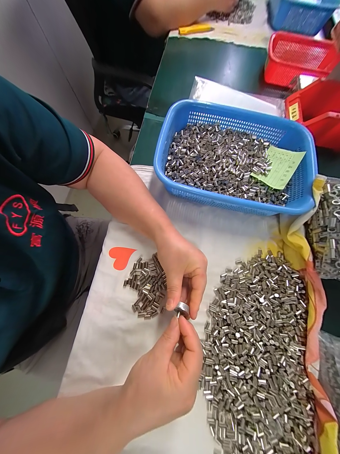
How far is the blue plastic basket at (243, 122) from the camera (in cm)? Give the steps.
Opposite edges: (157, 142), (315, 175)
True size ≈ 33.2 cm
Size in pixels = √((315 − 157)² + (175 − 142)²) = 161 px
Focal length ≈ 140 px
Distance from the camera = focal length × true size / size in pixels = 140 × 33.2 / 161 = 28.9 cm
